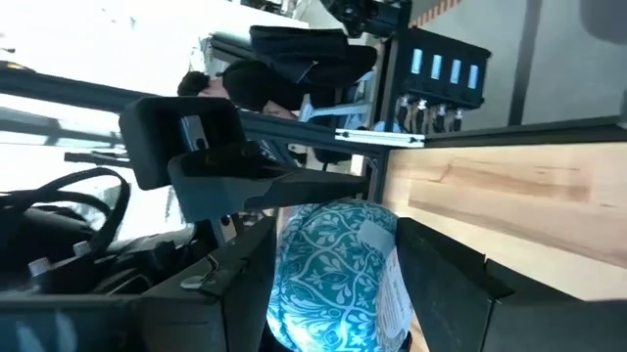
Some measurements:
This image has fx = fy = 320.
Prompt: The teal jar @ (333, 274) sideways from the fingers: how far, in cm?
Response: left by 0.5 centimetres

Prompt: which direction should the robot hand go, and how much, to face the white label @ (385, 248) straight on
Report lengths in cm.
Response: right by 1.2 centimetres / down by 0.1 centimetres

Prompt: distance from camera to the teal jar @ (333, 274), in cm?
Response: approx. 9.6 centimetres

